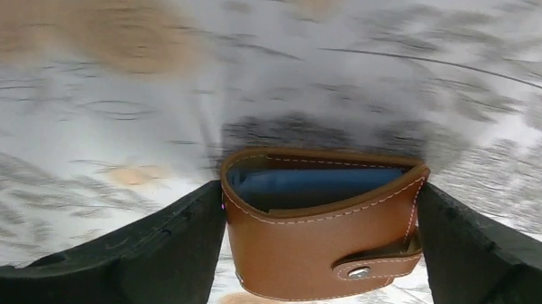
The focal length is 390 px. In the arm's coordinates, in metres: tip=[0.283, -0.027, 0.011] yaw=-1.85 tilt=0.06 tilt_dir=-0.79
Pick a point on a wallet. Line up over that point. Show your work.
Wallet: pixel (319, 205)
Where the gripper would land: (319, 188)
Offset right in the picture ≈ 0.000 m
Offset up in the picture ≈ 0.004 m
Picture right, in the arm's axes = (cos(yaw), sin(yaw)) = (cos(-1.85), sin(-1.85)) = (-0.276, -0.961)
Picture up, in the arm's axes = (-sin(yaw), cos(yaw)) = (0.961, -0.276)
Move = offset right × picture right + offset up × picture up = 0.000 × (-0.276, -0.961) + 0.004 × (0.961, -0.276) = (0.004, -0.001) m
New position = tip + move = (0.283, -0.027) + (0.004, -0.001) = (0.287, -0.028) m
Distance to move = √(0.004² + (-0.001)²) = 0.004 m
Lined up to begin with (within 0.02 m)? 0.004 < 0.02, so yes
